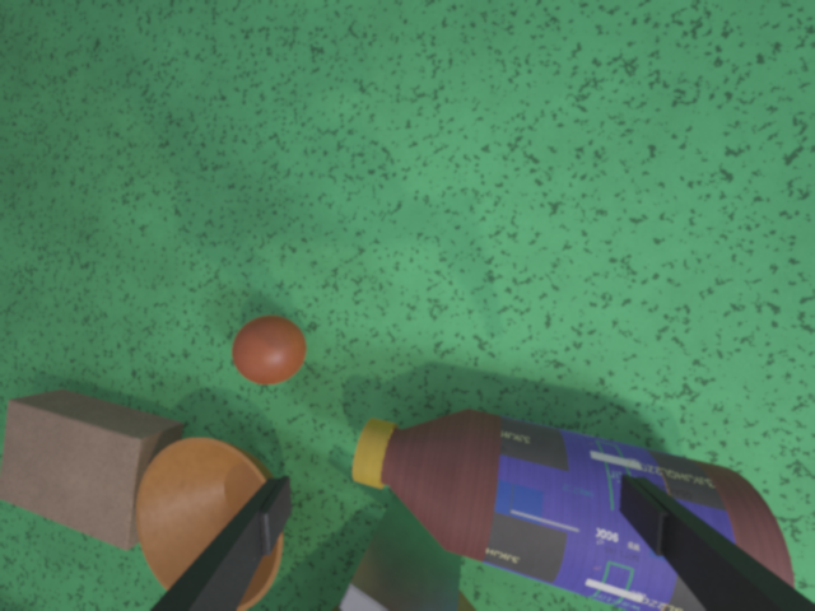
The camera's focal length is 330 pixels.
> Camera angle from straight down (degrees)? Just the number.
13
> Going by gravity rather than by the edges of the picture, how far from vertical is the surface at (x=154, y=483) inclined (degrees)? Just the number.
30
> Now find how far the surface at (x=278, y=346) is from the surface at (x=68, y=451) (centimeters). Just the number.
17.1
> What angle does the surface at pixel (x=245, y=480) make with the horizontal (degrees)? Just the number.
0
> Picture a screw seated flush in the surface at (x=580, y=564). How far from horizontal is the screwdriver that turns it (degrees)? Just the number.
80
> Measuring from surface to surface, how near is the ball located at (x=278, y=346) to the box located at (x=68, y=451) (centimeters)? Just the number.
8.0
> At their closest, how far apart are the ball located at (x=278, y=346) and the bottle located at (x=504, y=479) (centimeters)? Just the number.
5.2
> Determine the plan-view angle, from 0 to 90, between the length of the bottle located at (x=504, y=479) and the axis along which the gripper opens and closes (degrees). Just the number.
10
